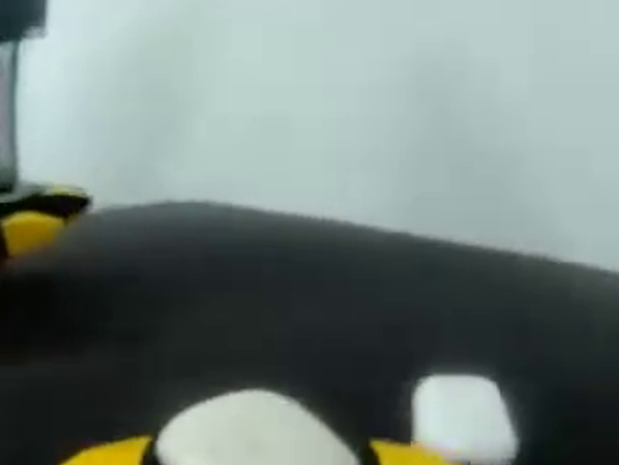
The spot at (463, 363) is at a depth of 22.1 centimeters.
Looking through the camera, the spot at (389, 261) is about 44.9 centimeters away.
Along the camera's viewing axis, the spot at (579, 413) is 16.0 centimeters out.
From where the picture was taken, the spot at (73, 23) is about 120.8 centimeters away.
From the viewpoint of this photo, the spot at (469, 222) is 56.3 centimeters away.
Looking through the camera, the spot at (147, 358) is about 21.4 centimeters away.
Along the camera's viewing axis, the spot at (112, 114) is 110.0 centimeters out.
